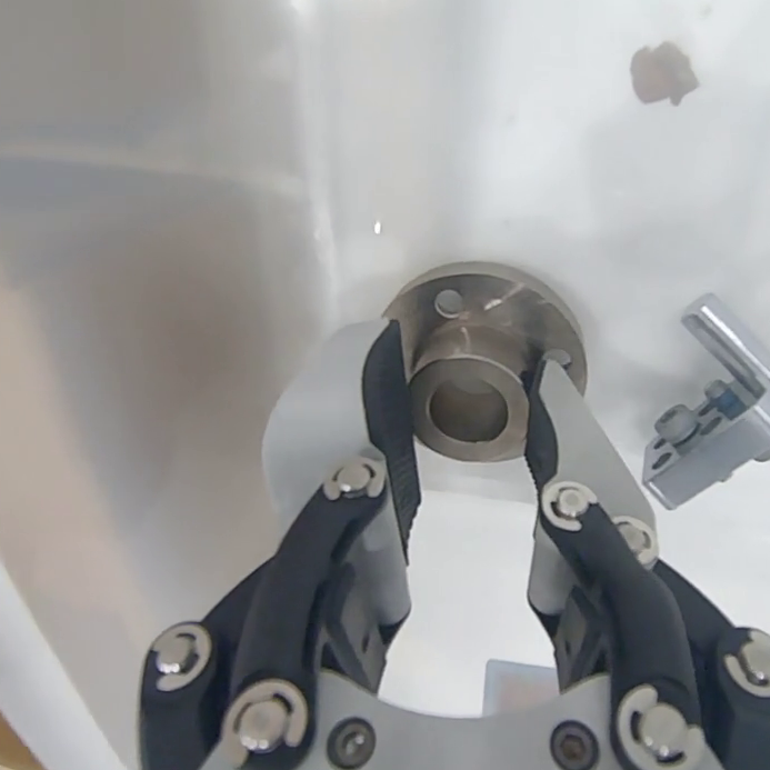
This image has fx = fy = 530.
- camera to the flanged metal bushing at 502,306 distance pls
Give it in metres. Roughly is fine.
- 0.13 metres
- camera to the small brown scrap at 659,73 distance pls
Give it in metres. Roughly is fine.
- 0.10 metres
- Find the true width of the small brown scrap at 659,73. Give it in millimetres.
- 12 millimetres
